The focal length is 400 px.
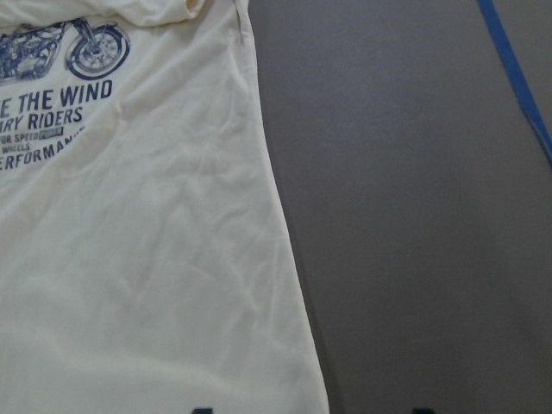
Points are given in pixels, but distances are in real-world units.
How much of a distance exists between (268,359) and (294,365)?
1.4cm

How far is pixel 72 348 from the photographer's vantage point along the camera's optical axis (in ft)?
0.730

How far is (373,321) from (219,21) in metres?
0.242

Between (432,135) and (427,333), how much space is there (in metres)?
0.118

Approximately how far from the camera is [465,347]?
0.661ft

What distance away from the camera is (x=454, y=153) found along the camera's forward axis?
241 mm

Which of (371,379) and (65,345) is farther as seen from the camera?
(65,345)

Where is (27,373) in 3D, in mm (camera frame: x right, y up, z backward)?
(-138, -93, -219)

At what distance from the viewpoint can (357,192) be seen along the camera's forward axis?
0.784ft

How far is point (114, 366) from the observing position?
0.708ft

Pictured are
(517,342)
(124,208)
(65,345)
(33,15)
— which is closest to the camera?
(517,342)

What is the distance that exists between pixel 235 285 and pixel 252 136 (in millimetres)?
98

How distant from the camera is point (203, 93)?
282 millimetres

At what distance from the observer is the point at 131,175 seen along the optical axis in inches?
10.28

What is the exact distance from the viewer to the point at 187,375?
0.210 metres

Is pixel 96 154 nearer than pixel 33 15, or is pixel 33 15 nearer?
pixel 96 154

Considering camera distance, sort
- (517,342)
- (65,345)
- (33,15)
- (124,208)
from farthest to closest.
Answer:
(33,15) → (124,208) → (65,345) → (517,342)

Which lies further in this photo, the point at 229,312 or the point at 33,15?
the point at 33,15

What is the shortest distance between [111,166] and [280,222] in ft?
0.396

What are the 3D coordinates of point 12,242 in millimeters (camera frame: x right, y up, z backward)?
(-167, -23, -251)

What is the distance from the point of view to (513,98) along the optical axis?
0.249 meters

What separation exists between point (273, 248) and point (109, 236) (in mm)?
103

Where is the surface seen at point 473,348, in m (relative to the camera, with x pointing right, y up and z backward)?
(0.099, -0.072, -0.201)
